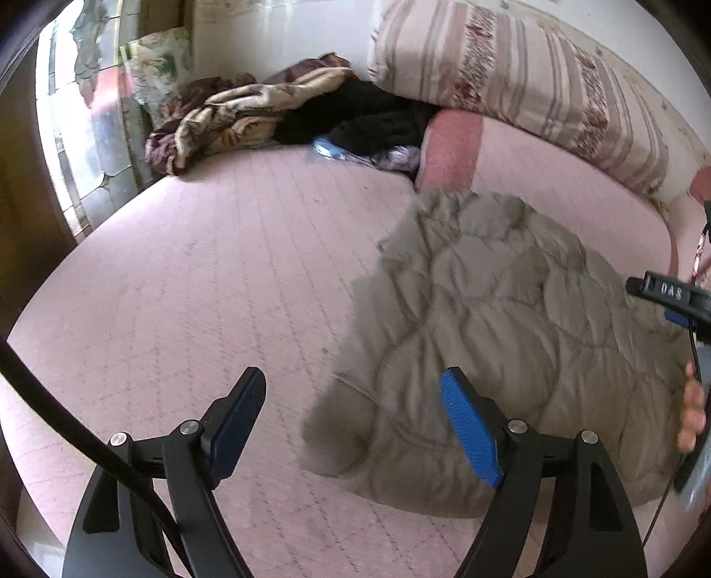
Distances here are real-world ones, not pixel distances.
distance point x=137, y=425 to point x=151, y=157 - 0.61m
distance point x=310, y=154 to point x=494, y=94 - 0.43m
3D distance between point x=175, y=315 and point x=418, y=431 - 0.27m
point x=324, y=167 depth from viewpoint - 0.52m
